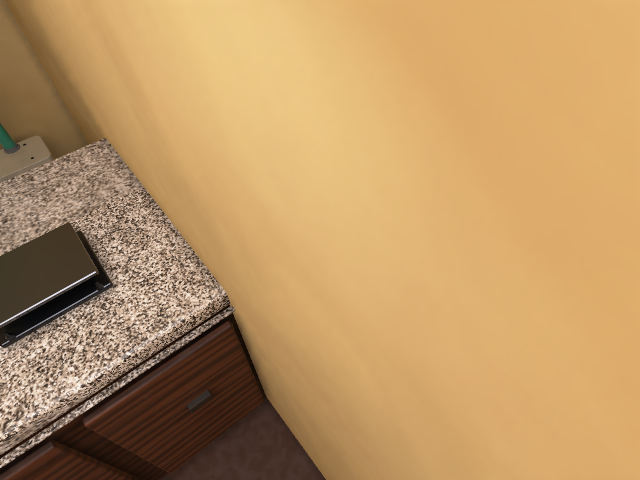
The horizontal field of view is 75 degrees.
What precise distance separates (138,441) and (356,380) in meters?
1.018

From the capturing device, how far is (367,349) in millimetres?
445

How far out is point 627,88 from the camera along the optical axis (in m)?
0.128

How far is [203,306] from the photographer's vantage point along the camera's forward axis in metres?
1.078

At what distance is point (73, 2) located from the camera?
28.32 inches

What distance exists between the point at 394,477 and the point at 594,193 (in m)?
0.639

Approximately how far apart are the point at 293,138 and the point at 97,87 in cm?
91.4

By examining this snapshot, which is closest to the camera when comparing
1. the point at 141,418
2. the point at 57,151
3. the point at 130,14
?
the point at 130,14

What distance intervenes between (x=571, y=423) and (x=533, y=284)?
0.314 feet

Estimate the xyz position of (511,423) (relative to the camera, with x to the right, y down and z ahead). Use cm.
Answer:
(13.1, 12.6, 28.8)

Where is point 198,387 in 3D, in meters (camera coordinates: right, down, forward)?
(-0.374, 0.454, 1.289)

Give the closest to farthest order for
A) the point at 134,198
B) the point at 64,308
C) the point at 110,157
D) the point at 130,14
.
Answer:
the point at 130,14 < the point at 64,308 < the point at 134,198 < the point at 110,157

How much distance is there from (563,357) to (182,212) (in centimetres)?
89.4

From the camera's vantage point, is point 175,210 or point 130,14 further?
point 175,210

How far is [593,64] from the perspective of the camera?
0.434 ft

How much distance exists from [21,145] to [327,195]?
258.1 cm

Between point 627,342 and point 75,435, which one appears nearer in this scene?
point 627,342

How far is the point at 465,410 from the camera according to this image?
13.14 inches

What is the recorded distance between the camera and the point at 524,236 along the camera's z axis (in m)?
0.191

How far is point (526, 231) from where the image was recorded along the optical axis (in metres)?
0.189

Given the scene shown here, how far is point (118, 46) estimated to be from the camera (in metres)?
0.626

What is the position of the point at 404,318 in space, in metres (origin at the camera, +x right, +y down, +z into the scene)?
(0.068, 0.063, 0.335)

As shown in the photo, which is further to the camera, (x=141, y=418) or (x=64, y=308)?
(x=141, y=418)
